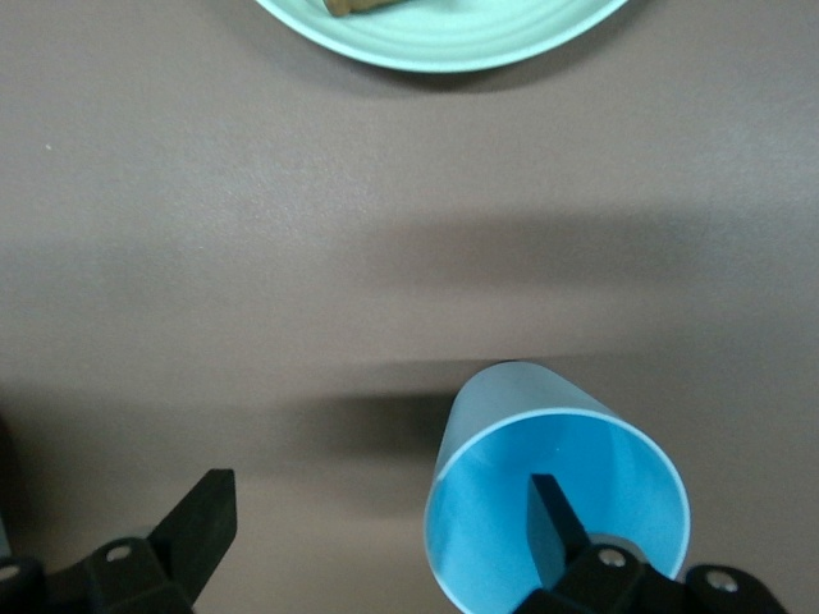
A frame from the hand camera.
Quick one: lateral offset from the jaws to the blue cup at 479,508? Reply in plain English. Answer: For the blue cup at 479,508: 1.4 inches right.
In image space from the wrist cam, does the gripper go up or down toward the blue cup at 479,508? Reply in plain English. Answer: Head down to aim at the blue cup at 479,508.
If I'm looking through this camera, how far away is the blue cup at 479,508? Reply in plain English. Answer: Its depth is about 7.8 inches.
